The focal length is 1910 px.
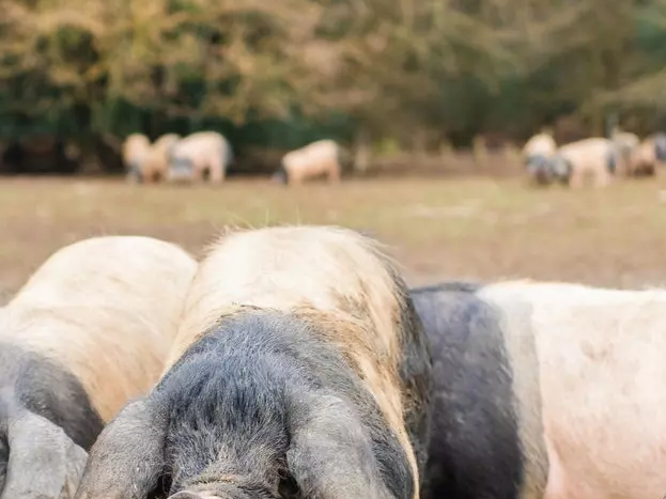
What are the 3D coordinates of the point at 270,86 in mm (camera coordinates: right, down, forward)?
(-1129, -2957, 34865)

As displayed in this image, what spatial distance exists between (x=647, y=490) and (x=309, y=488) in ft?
7.49

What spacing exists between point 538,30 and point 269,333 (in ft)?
125

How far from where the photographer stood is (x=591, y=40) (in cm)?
4488

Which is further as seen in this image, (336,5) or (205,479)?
(336,5)

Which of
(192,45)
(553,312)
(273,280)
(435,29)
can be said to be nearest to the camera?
(273,280)

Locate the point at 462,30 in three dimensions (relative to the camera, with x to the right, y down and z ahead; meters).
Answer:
(2.74, -4.65, 41.28)

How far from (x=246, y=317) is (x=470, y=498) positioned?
1773 millimetres

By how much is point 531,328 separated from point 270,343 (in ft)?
6.78

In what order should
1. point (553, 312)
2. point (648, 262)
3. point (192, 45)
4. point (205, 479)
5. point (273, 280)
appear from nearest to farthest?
point (205, 479) < point (273, 280) < point (553, 312) < point (648, 262) < point (192, 45)

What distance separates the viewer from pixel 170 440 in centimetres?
491

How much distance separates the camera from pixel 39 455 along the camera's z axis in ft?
18.5

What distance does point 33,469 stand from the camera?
5.59m

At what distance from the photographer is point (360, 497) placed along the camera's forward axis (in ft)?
15.1

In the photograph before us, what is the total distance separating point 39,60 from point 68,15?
1501 millimetres

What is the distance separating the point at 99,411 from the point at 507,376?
1542 millimetres

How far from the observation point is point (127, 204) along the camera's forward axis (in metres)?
25.7

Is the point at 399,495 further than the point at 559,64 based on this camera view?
No

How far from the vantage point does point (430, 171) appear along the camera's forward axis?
38177 millimetres

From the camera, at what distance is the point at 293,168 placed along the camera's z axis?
3414 centimetres

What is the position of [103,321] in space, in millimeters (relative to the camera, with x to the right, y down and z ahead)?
(-824, 256, 6825)

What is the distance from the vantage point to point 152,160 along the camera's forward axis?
3302 centimetres
